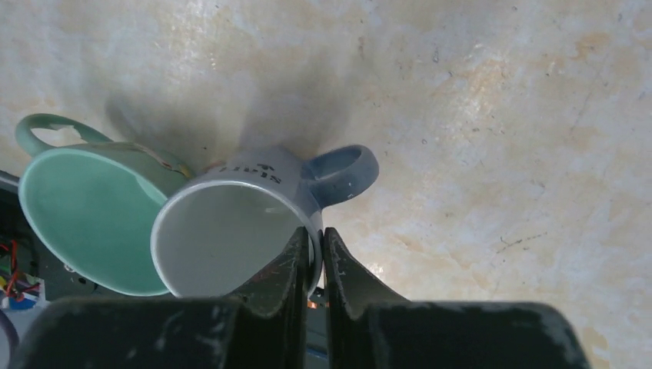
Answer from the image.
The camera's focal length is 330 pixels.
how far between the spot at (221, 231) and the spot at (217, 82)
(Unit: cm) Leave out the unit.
8.7

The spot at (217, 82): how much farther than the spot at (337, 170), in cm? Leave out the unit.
3.9

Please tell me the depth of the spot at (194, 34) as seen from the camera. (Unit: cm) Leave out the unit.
18.1

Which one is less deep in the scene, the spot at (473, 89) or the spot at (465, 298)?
spot at (473, 89)

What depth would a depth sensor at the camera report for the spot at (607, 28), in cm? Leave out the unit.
15.7

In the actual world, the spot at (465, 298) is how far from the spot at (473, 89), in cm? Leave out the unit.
15.0

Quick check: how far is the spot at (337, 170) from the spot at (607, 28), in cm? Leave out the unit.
14.6

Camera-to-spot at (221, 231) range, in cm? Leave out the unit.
16.6

